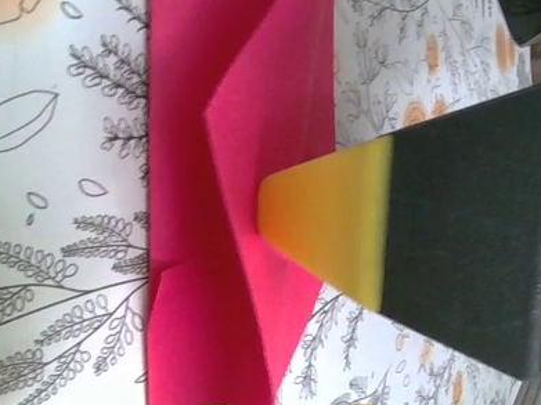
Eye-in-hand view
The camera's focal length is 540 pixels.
<question>What distance separates pixel x=144, y=101 from pixel x=331, y=10?
[A] 102 mm
[B] 164 mm
[C] 262 mm
[D] 420 mm</question>
<answer>[A] 102 mm</answer>
<question>What distance separates pixel x=179, y=202 from pixel x=471, y=250?
[A] 70 mm
[B] 48 mm
[C] 33 mm</question>
<answer>[A] 70 mm</answer>
<question>What distance separates pixel x=338, y=177 from pixel x=206, y=33?
[A] 112 mm
[B] 60 mm
[C] 209 mm
[D] 32 mm</question>
<answer>[B] 60 mm</answer>
<question>As seen in the photo, which lies farther from the camera: pixel x=144, y=101 or pixel x=404, y=232?
[A] pixel x=404, y=232
[B] pixel x=144, y=101</question>
<answer>[B] pixel x=144, y=101</answer>
<question>Which sits closer to the camera, pixel x=471, y=250 or pixel x=331, y=10, in this frame?
[A] pixel x=471, y=250
[B] pixel x=331, y=10</question>
<answer>[A] pixel x=471, y=250</answer>
<question>Depth estimate for pixel x=338, y=177, please.
[A] 44 mm
[B] 70 mm
[C] 177 mm
[D] 111 mm</question>
<answer>[D] 111 mm</answer>
<question>what is distance of pixel x=179, y=202 to the camera
[A] 135 mm
[B] 65 mm</question>
<answer>[A] 135 mm</answer>
<question>Can you tell how far pixel x=206, y=33 is from the camera?
[A] 574 mm
[B] 288 mm
[C] 73 mm
[D] 145 mm</question>
<answer>[D] 145 mm</answer>
